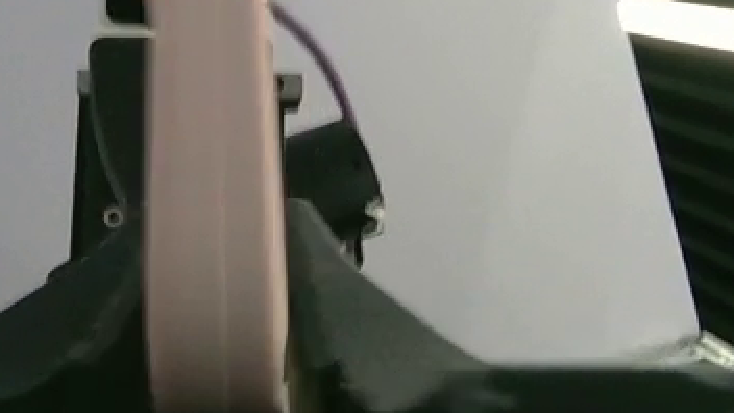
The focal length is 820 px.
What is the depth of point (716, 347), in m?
1.004
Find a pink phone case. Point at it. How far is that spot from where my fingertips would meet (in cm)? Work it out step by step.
Where the fingertips would meet: pixel (232, 210), depth ~ 14.9 cm
Pink phone case: pixel (215, 293), depth ~ 8.3 cm
Forward = object depth - fingertip depth = 8.3 - 14.9 = -6.6 cm
Right of the fingertips ~ 0.0 cm
Down from the fingertips ~ 0.1 cm
Straight-line distance = sqrt(forward**2 + right**2 + down**2) = sqrt((-6.6)**2 + 0.0**2 + 0.1**2) = 6.6 cm
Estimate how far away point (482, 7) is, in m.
0.903
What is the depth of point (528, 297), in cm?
97.9
